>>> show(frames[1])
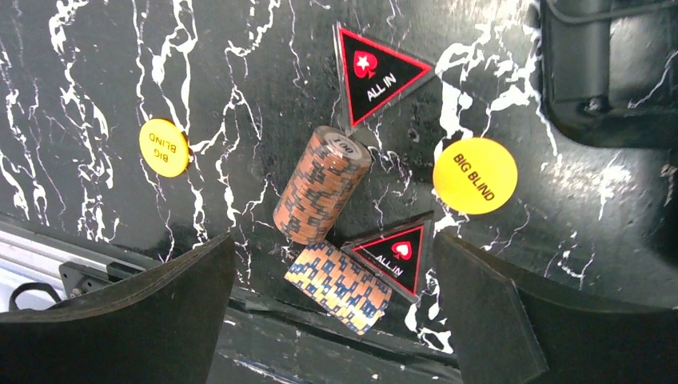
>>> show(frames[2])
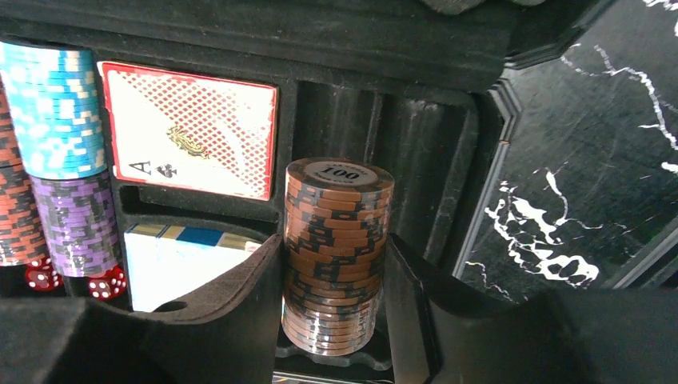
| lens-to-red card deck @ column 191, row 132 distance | 18.7 centimeters |
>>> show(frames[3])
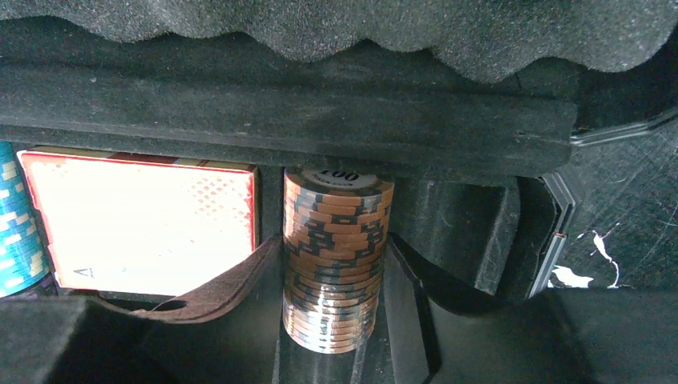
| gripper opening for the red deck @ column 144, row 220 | 8.8 centimeters |
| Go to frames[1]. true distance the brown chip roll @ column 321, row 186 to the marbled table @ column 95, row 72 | 23.3 centimeters |
